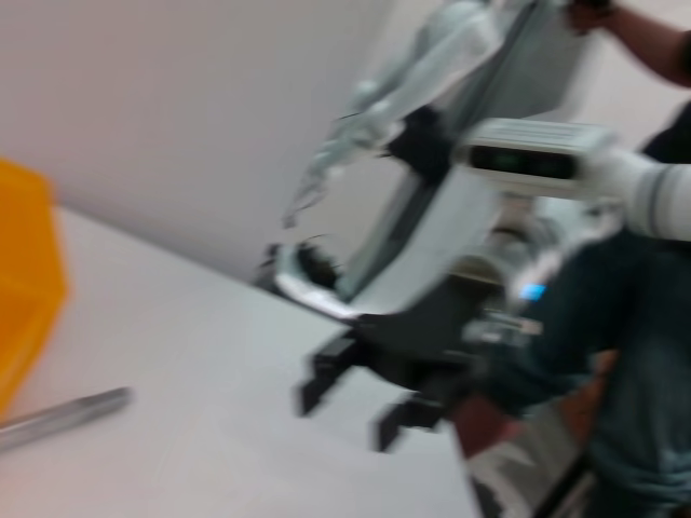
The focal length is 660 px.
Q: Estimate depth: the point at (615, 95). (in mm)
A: 1999 mm
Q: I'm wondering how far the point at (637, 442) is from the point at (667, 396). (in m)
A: 0.105 m
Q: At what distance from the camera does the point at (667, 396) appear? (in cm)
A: 122.1 cm
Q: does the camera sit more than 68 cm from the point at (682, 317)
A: yes
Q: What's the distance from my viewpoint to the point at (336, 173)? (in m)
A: 1.804 m
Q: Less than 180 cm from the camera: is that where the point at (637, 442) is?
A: yes
